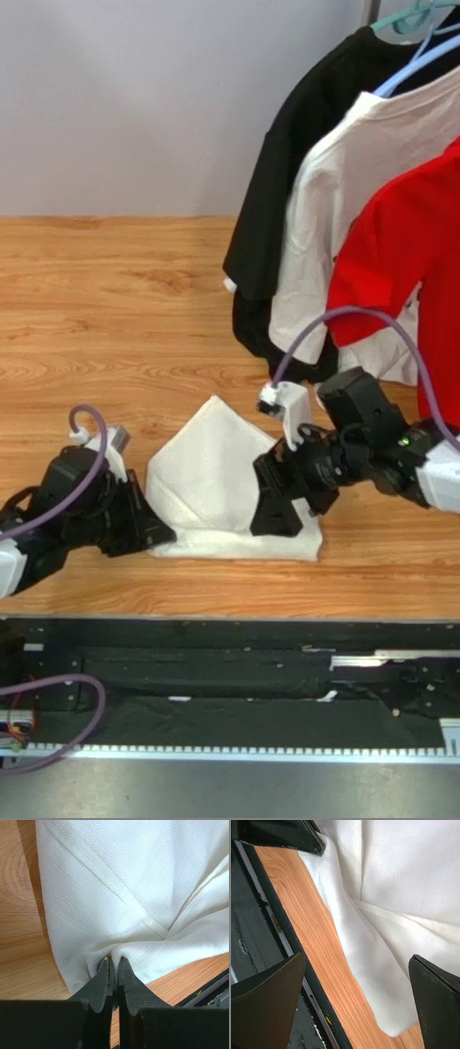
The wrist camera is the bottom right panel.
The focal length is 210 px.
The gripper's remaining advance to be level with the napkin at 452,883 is 7cm.
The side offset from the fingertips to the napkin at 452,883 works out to 9cm to the right.
